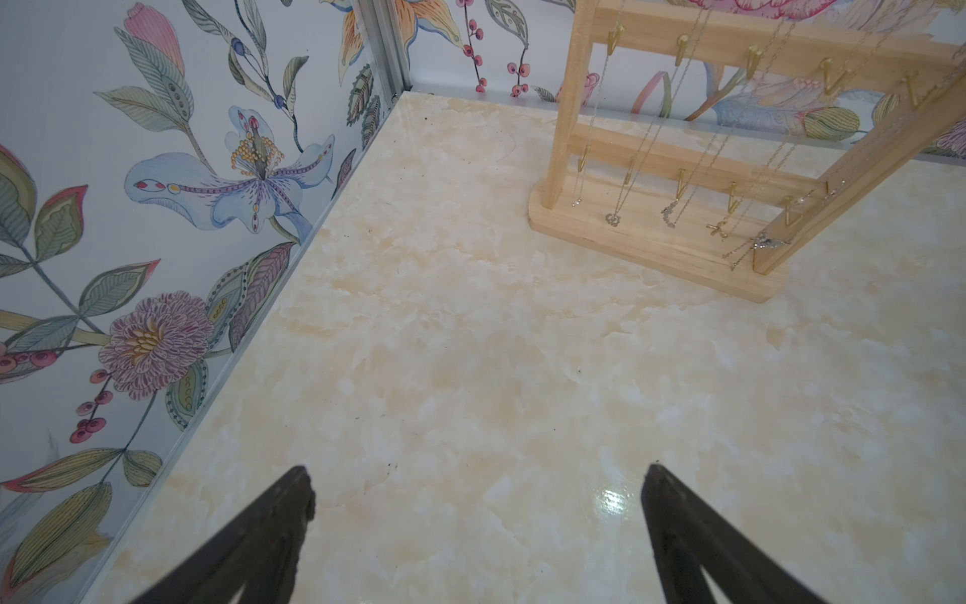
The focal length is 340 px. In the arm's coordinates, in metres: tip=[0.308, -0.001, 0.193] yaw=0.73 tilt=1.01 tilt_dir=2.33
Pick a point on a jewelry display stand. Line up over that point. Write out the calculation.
Jewelry display stand: at (627, 243)
Where the gripper would land: (490, 501)
Offset right in the picture ≈ 0.147 m
Offset up in the picture ≈ 0.216 m
Picture right, in the arm's axes = (cos(yaw), sin(yaw)) = (cos(0.73), sin(0.73)) = (0.745, 0.667)
Picture up, in the arm's axes = (-sin(yaw), cos(yaw)) = (-0.667, 0.745)
Move = offset right * picture right + offset up * picture up = 0.147 * (0.745, 0.667) + 0.216 * (-0.667, 0.745) = (-0.035, 0.259) m
Target = tip + move = (0.308, -0.001) + (-0.035, 0.259) = (0.273, 0.258) m
Distance to move = sqrt((-0.035)^2 + 0.259^2) = 0.261 m
Already lined up (within 0.02 m)? 0.261 >= 0.02, so no
